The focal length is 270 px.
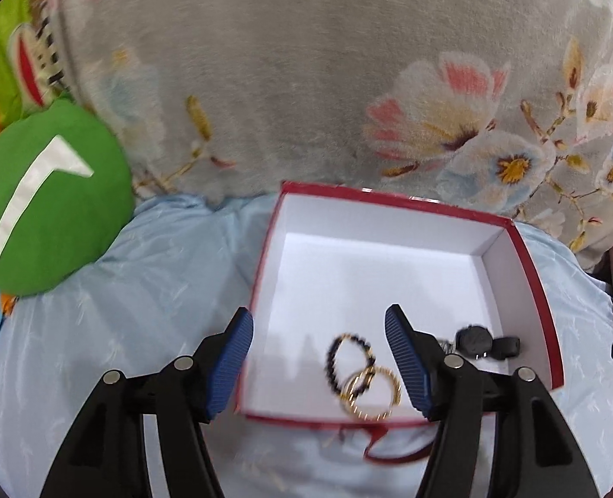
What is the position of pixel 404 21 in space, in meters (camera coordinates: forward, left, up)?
(0.182, -0.097, 0.231)

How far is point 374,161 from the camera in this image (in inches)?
13.94

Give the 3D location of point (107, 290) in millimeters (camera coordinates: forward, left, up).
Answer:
(291, 276, -59)

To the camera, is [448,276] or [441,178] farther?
[441,178]

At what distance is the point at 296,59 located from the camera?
237 millimetres

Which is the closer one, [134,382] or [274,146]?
[134,382]

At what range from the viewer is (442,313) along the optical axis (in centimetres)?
30.4

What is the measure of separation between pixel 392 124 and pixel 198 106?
25.0cm

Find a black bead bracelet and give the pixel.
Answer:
[345,361]

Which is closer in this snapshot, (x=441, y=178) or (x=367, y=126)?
(x=367, y=126)

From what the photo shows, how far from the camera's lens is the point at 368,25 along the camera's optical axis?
19.4 centimetres

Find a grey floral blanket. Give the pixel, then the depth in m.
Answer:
[317,67], 0.245 m

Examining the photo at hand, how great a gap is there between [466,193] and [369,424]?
1.263ft

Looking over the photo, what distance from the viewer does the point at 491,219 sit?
30.4cm

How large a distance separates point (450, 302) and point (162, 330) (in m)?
0.363

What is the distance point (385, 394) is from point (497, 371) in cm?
16.2

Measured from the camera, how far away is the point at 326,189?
30.4 centimetres

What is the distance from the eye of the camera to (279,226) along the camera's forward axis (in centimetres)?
30.0

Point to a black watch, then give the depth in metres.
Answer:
[475, 342], 0.263 metres

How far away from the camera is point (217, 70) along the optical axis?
248 mm

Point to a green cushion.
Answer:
[49, 201]

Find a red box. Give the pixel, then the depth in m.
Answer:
[533, 279], 0.243 m

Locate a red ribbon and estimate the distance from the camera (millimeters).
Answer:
(397, 458), 163 millimeters
